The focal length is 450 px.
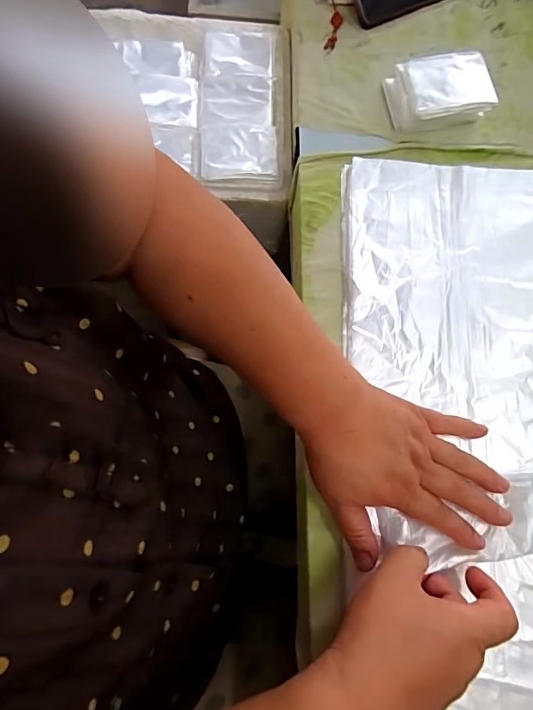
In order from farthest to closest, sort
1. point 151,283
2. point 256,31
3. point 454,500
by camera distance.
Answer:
1. point 256,31
2. point 454,500
3. point 151,283

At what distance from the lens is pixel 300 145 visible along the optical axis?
48.1cm

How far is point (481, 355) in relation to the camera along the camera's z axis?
40.8cm

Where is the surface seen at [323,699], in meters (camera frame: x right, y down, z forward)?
(0.032, 0.194, 0.255)

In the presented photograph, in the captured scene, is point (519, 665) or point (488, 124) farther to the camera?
point (488, 124)

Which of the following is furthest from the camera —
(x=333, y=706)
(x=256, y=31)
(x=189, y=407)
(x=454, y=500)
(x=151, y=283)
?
(x=256, y=31)

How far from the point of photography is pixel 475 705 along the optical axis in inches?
13.20

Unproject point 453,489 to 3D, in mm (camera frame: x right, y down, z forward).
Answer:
(150, 108, 359)

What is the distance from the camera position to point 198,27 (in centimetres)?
58.1

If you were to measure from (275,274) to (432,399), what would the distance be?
0.18 meters

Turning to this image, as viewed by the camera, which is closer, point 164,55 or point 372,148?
point 372,148

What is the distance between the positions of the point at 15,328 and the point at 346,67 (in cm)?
47.0

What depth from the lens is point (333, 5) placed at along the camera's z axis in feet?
1.76

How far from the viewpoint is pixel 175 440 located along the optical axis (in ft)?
1.32

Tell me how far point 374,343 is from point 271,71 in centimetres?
37.5

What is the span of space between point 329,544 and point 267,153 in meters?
0.42

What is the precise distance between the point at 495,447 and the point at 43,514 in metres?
0.35

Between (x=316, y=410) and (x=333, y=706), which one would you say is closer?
(x=333, y=706)

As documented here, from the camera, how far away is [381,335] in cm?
41.2

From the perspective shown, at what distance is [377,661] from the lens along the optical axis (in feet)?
0.86

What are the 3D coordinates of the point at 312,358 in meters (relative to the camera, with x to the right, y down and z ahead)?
(0.034, 0.003, 0.328)

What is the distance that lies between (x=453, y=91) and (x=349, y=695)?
521 mm

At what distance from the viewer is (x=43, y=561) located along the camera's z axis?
217 mm
